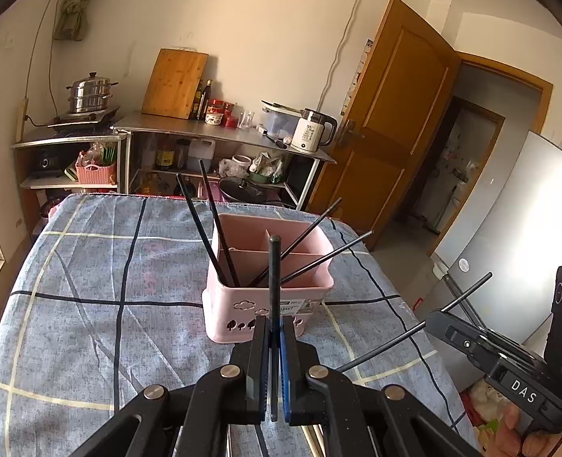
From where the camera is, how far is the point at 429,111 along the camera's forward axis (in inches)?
55.62

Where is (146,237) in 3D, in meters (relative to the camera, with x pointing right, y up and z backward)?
(-0.251, -0.011, -0.412)

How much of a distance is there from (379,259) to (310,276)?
6.531ft

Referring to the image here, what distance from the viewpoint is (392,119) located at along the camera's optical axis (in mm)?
1397

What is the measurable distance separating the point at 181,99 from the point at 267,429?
155.8cm

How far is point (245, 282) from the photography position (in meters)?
0.302

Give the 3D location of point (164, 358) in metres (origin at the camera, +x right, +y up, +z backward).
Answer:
(-0.143, -0.155, -0.245)

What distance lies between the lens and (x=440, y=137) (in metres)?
2.582

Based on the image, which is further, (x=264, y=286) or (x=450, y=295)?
(x=450, y=295)

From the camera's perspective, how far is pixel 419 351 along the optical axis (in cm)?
37.7

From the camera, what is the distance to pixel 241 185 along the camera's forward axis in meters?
1.402

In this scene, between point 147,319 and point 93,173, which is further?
point 93,173

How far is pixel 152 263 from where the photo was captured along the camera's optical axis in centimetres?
36.1

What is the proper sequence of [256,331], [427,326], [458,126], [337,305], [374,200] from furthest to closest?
[458,126], [374,200], [337,305], [427,326], [256,331]

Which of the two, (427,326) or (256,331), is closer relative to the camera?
(256,331)

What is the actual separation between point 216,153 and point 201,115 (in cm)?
28.8

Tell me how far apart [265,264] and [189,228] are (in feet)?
0.798

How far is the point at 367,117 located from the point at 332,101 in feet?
1.211

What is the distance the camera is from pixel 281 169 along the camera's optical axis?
1631 millimetres

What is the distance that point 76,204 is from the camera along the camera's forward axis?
412mm

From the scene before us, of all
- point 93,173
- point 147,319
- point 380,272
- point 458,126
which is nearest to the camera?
point 147,319

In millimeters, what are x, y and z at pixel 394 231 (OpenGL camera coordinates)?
(1391, -10, -2814)

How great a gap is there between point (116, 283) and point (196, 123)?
118.4cm
